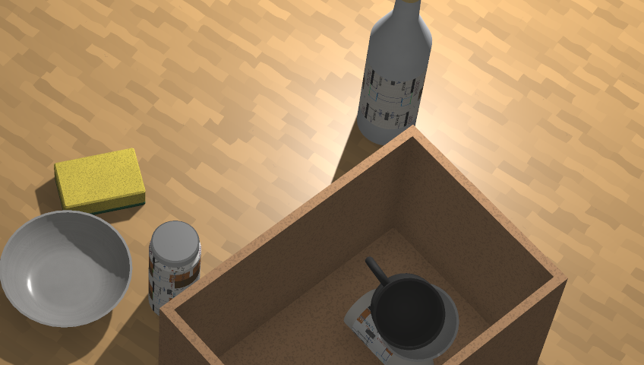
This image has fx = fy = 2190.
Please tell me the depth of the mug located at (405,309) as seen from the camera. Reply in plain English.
Measured from the camera, the mug located at (405,309) is 257 cm away.

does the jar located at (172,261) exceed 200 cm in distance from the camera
Yes

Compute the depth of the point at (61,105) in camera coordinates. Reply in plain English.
The camera sees the point at (61,105) at a depth of 279 cm.

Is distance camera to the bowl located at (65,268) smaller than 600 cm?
Yes

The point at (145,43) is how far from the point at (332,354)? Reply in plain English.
distance from the point at (332,354) to the point at (145,43) is roughly 50 cm

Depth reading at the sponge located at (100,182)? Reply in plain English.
Relative to the camera, the sponge located at (100,182) sits at a depth of 270 cm.

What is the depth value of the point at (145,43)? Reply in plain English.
The distance from the camera to the point at (145,43) is 285 cm.

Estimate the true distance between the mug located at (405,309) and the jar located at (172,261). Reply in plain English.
A string stretched from the mug located at (405,309) to the jar located at (172,261) would measure 28 cm.

